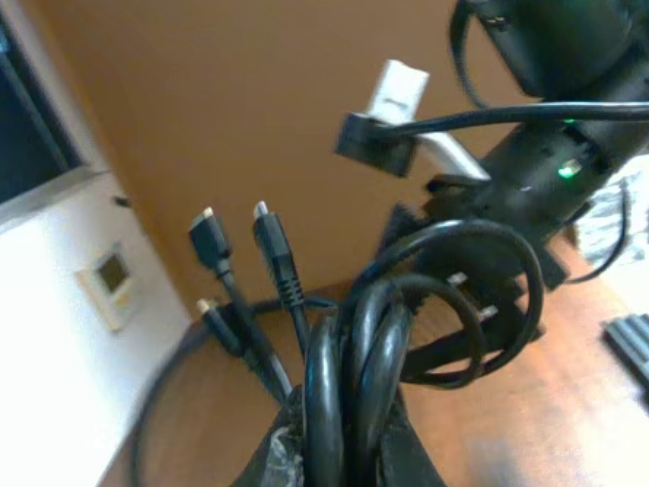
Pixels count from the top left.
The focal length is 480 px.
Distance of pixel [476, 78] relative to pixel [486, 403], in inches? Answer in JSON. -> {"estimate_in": 22.3}
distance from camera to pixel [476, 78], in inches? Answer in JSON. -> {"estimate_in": 33.0}
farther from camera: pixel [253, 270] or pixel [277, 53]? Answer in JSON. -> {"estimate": "pixel [253, 270]"}
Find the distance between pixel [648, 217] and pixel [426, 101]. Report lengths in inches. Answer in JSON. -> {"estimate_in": 71.1}
